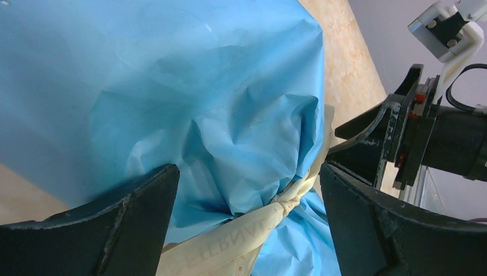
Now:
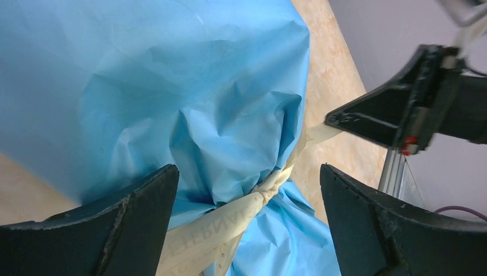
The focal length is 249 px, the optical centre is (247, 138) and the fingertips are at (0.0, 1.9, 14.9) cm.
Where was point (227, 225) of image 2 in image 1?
[245, 237]
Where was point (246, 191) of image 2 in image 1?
[265, 202]
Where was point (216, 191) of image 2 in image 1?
[233, 201]
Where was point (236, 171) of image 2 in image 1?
[254, 180]
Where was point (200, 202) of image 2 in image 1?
[217, 211]
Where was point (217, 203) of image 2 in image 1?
[235, 213]
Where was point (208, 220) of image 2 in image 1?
[225, 231]
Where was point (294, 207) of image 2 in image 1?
[318, 219]
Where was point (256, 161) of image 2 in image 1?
[274, 169]
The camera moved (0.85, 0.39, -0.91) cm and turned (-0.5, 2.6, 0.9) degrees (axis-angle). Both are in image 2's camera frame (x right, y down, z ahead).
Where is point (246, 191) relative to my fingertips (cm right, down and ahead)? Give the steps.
In image 1: (265, 202)
Lens distortion: small
With the camera's turn undone = (265, 202) rotated by (0.5, -2.6, -0.9) degrees = (255, 199)
Parallax in x = 255 - 246 = 9 px, too small to triangulate
Estimated depth: about 18.5 cm
Right of the camera = (x - centre x) * depth / focal length = (246 - 247) * 18.5 / 249 = -0.1 cm
Down from the camera = (y - centre y) * depth / focal length = (191 - 138) * 18.5 / 249 = 3.9 cm
From the fingertips = (right, down, depth) - fingertips = (-0.1, 3.9, 18.5) - (0.0, 1.9, 14.9) = (-0.1, 2.0, 3.6) cm
Between the fingers? no
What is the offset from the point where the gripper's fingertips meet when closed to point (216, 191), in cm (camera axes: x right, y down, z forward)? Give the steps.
In image 1: (233, 201)
Lens distortion: small
With the camera's turn undone = (233, 201) rotated by (0.5, -2.6, -0.9) degrees = (223, 199)
Parallax in y = 199 - 191 = 8 px, too small to triangulate
Estimated depth: about 16.0 cm
Right of the camera = (x - centre x) * depth / focal length = (216 - 247) * 16.0 / 249 = -2.0 cm
Down from the camera = (y - centre y) * depth / focal length = (191 - 138) * 16.0 / 249 = 3.4 cm
From the fingertips = (right, down, depth) - fingertips = (-2.0, 3.4, 16.0) - (0.0, 1.9, 14.9) = (-2.0, 1.5, 1.1) cm
Between the fingers? maybe
